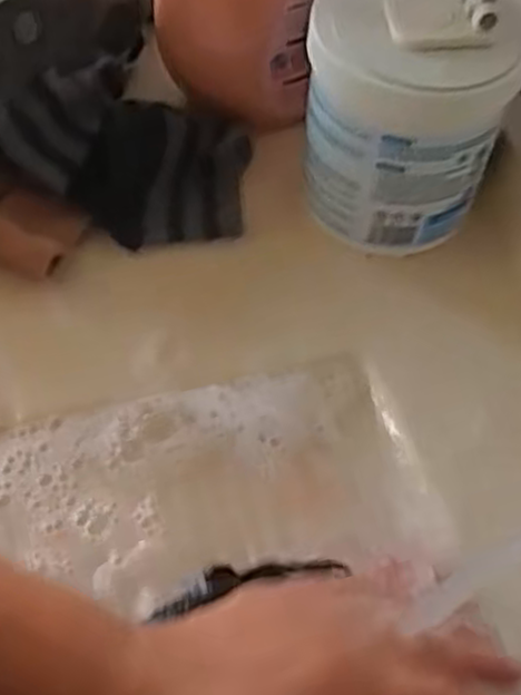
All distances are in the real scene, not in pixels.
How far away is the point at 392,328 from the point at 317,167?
0.331 ft

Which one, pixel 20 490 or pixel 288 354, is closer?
pixel 20 490

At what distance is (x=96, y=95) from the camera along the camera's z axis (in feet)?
1.674

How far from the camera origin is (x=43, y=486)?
430 mm

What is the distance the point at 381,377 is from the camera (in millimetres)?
487

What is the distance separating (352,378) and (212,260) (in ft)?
0.364

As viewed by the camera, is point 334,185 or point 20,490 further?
point 334,185

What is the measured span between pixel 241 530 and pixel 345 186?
0.203 metres

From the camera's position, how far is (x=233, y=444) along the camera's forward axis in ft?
1.474

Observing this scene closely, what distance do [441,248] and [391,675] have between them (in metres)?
0.291

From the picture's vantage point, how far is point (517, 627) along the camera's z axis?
1.355 feet

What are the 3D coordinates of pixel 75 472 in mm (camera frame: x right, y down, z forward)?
(-96, 65, 436)

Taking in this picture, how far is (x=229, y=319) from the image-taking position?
49.5cm

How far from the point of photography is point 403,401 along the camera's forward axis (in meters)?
0.480

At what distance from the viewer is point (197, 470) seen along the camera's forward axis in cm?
44.1

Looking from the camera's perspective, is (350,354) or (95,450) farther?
(350,354)

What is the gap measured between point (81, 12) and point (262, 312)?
193mm

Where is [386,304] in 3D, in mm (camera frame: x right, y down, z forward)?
(74, -24, 513)

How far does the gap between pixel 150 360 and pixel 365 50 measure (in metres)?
0.192

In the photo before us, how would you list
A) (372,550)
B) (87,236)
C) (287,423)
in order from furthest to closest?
(87,236) > (287,423) > (372,550)

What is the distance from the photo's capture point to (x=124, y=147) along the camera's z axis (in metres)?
0.523

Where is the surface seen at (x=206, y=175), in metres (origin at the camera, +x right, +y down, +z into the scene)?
(-0.033, -0.103, 0.532)

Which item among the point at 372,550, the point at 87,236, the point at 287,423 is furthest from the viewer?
the point at 87,236
